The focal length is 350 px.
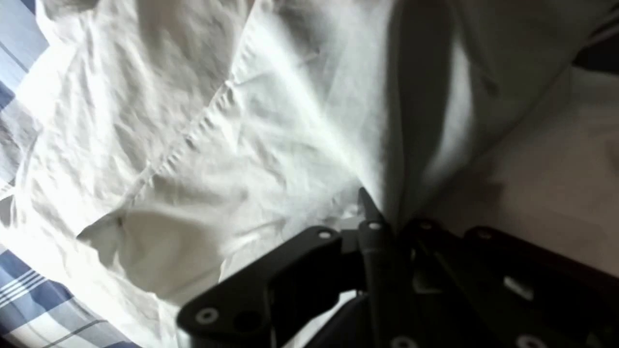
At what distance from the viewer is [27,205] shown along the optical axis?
30.1 cm

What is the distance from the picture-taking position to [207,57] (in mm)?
216

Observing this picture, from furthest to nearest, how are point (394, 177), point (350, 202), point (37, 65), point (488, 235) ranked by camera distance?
point (37, 65), point (350, 202), point (394, 177), point (488, 235)

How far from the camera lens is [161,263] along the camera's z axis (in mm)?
242

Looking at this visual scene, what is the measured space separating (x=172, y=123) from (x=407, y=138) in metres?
0.16

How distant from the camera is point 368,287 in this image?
0.09 metres

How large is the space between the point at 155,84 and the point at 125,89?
0.02 metres

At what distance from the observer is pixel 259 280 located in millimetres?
98

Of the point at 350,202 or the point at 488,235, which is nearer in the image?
the point at 488,235

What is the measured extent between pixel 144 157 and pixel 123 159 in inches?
0.61

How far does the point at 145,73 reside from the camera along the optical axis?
22.2 cm

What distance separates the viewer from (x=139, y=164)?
248mm

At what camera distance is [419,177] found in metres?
0.14

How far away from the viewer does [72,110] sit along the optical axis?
25.9 centimetres

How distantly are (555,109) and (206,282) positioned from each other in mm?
217

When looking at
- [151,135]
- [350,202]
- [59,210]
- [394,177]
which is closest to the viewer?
[394,177]

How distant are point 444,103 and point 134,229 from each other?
0.21 metres

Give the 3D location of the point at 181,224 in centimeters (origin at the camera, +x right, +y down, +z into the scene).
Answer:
(-8.8, 3.3, 23.9)

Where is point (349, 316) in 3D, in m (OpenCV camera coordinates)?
(0.009, 0.035, 0.088)

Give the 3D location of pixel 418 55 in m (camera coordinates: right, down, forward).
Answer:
(0.042, -0.047, 0.139)

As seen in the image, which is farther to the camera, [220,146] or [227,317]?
[220,146]

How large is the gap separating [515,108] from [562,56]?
28 millimetres

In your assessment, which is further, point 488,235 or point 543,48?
point 543,48
